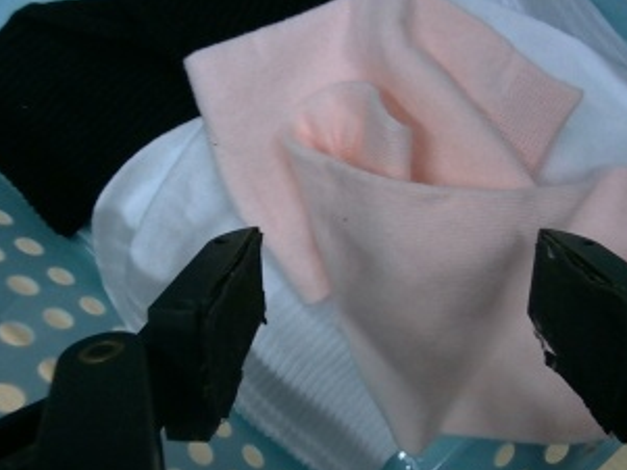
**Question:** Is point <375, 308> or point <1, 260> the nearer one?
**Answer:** point <375, 308>

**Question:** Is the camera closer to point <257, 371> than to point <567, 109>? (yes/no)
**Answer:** No.

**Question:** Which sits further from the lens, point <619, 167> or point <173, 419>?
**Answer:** point <619, 167>

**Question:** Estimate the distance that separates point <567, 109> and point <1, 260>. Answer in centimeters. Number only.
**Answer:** 17.5

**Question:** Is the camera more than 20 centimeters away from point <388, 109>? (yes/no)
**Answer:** No.

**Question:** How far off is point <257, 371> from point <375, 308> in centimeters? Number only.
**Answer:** 6.2

